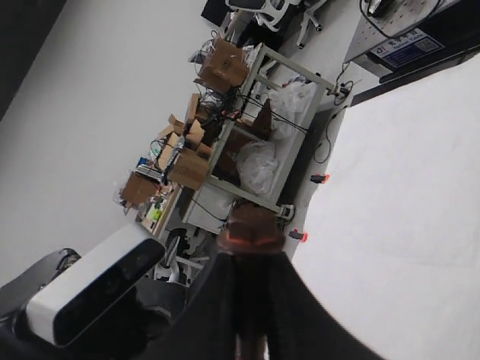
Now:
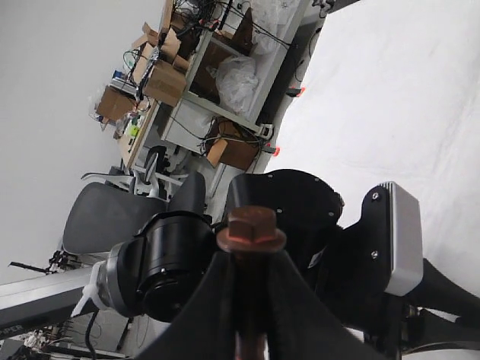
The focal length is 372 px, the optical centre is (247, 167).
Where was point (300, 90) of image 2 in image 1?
[324, 177]
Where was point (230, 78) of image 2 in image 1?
[250, 161]
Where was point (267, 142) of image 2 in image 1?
[289, 224]
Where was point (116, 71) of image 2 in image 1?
[141, 158]
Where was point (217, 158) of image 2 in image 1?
hidden
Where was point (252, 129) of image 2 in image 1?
[273, 210]
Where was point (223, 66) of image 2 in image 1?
[243, 151]
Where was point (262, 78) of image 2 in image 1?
[282, 161]
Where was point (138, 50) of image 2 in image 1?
[164, 139]
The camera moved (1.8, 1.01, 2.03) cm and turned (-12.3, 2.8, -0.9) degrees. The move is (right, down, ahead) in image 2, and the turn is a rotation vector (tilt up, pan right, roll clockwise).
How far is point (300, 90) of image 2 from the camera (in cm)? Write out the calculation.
Match in image 1: (324, 177)
Lens distortion: small
Corrected for the turn = (324, 177) rotated by (12.3, -2.8, 0.9) degrees = (307, 98)
Parallax in y = 98 − 90 = 8 px, too small to triangulate
Depth by eye ≈ 75.5 cm
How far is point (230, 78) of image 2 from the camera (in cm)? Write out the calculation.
Match in image 1: (250, 161)
Lens distortion: small
Corrected for the turn = (250, 161) rotated by (12.3, -2.8, 0.9) degrees = (232, 79)
Parallax in x = 232 − 230 = 2 px, too small to triangulate
Depth by eye ≈ 274.3 cm
